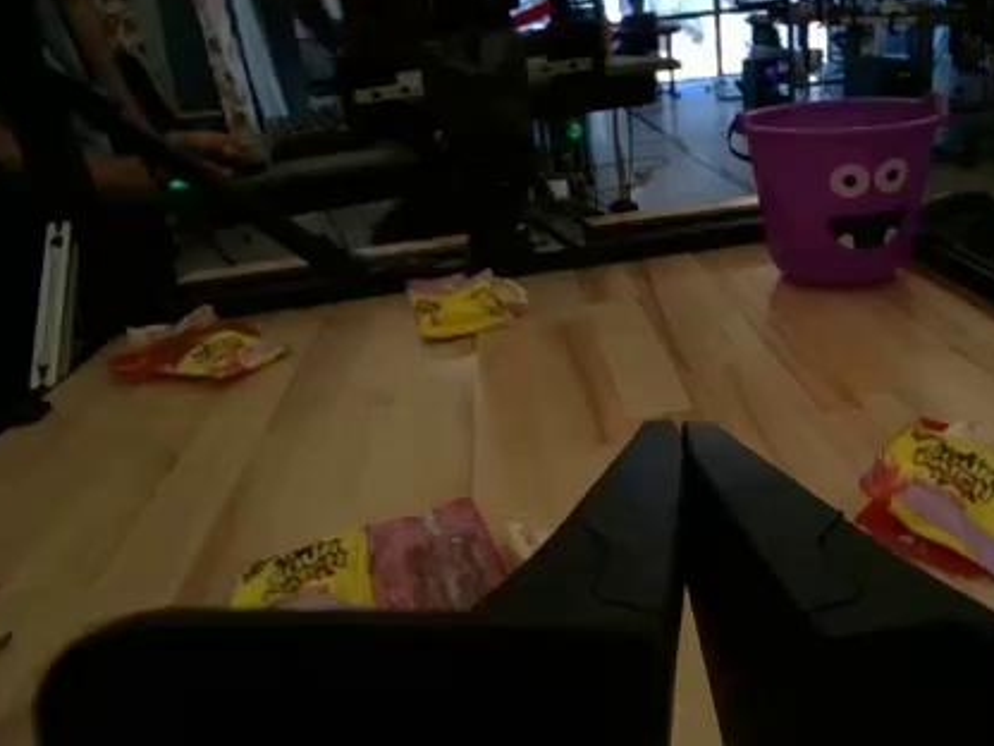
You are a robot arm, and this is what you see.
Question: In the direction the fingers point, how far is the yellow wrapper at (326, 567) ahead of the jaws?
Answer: 18.6 centimetres.

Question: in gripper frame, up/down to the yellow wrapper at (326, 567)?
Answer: Down by 16.5 centimetres.

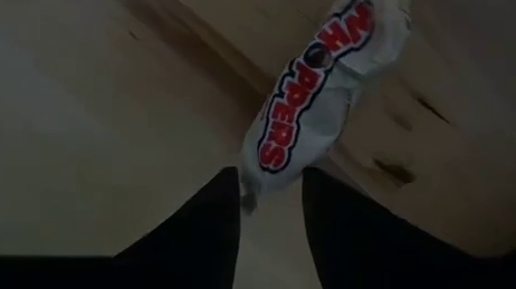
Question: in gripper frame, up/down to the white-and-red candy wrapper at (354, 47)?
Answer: Up by 4.2 centimetres.

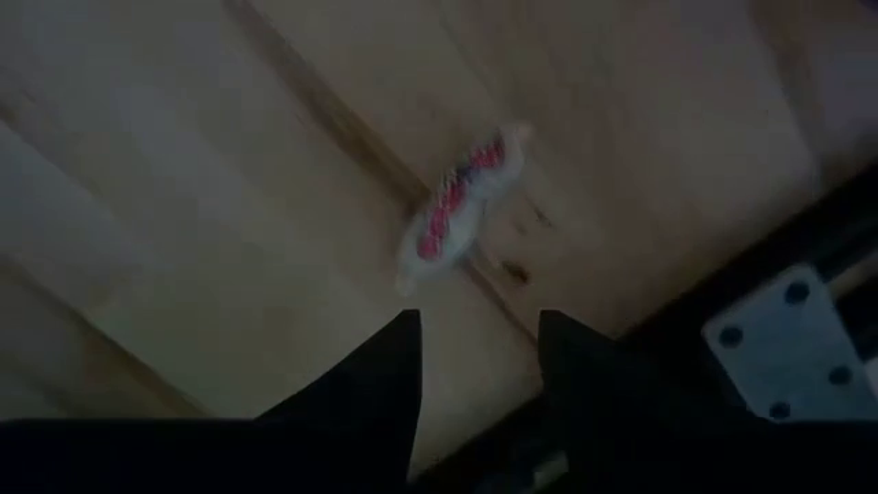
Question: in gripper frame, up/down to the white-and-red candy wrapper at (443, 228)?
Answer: Up by 0.5 centimetres.

